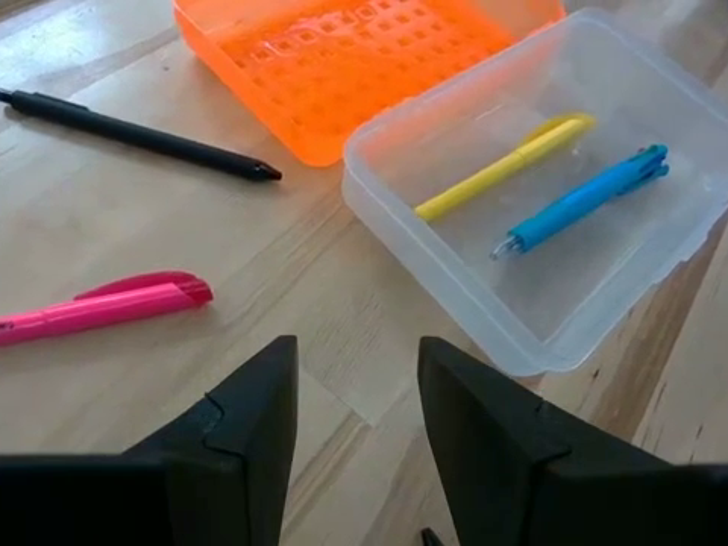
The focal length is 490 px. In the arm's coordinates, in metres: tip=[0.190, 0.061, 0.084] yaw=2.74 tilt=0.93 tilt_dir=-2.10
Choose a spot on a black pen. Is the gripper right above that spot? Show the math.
Black pen: pixel (135, 135)
Where the gripper would land: (307, 456)
Gap right in the image ≈ -0.088 m
Gap up in the image ≈ 0.144 m
Image right, in the arm's axes = (cos(yaw), sin(yaw)) = (cos(2.74), sin(2.74)) = (-0.920, 0.391)
Image up, in the arm's axes = (-sin(yaw), cos(yaw)) = (-0.391, -0.920)
Move = gap right × image right + gap up × image up = -0.088 × (-0.920, 0.391) + 0.144 × (-0.391, -0.920) = (0.025, -0.167) m
Goal = tip + move = (0.190, 0.061) + (0.025, -0.167) = (0.215, -0.106) m
Distance to move = √(0.025² + (-0.167)²) = 0.169 m
Lined up (within 0.02 m)? 0.169 ≥ 0.02, so no
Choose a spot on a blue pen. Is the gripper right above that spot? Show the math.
Blue pen: pixel (581, 197)
Where the gripper would land: (307, 456)
Gap right in the image ≈ 0.140 m
Gap up in the image ≈ 0.129 m
Image right, in the arm's axes = (cos(yaw), sin(yaw)) = (cos(2.74), sin(2.74)) = (-0.920, 0.391)
Image up, in the arm's axes = (-sin(yaw), cos(yaw)) = (-0.391, -0.920)
Move = gap right × image right + gap up × image up = 0.140 × (-0.920, 0.391) + 0.129 × (-0.391, -0.920) = (-0.179, -0.064) m
Goal = tip + move = (0.190, 0.061) + (-0.179, -0.064) = (0.011, -0.003) m
Distance to move = √((-0.179)² + (-0.064)²) = 0.190 m
Lined up (within 0.02 m)? 0.190 ≥ 0.02, so no
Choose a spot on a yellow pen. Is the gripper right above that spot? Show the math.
Yellow pen: pixel (504, 161)
Where the gripper would land: (307, 456)
Gap right in the image ≈ 0.102 m
Gap up in the image ≈ 0.151 m
Image right, in the arm's axes = (cos(yaw), sin(yaw)) = (cos(2.74), sin(2.74)) = (-0.920, 0.391)
Image up, in the arm's axes = (-sin(yaw), cos(yaw)) = (-0.391, -0.920)
Move = gap right × image right + gap up × image up = 0.102 × (-0.920, 0.391) + 0.151 × (-0.391, -0.920) = (-0.153, -0.099) m
Goal = tip + move = (0.190, 0.061) + (-0.153, -0.099) = (0.037, -0.038) m
Distance to move = √((-0.153)² + (-0.099)²) = 0.182 m
Lined up (within 0.02 m)? 0.182 ≥ 0.02, so no
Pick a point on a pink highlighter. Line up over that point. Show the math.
Pink highlighter: pixel (15, 328)
Where the gripper would land: (307, 456)
Gap right in the image ≈ -0.112 m
Gap up in the image ≈ 0.039 m
Image right, in the arm's axes = (cos(yaw), sin(yaw)) = (cos(2.74), sin(2.74)) = (-0.920, 0.391)
Image up, in the arm's axes = (-sin(yaw), cos(yaw)) = (-0.391, -0.920)
Move = gap right × image right + gap up × image up = -0.112 × (-0.920, 0.391) + 0.039 × (-0.391, -0.920) = (0.088, -0.080) m
Goal = tip + move = (0.190, 0.061) + (0.088, -0.080) = (0.278, -0.019) m
Distance to move = √(0.088² + (-0.080)²) = 0.119 m
Lined up to begin with (within 0.02 m)? 0.119 ≥ 0.02, so no
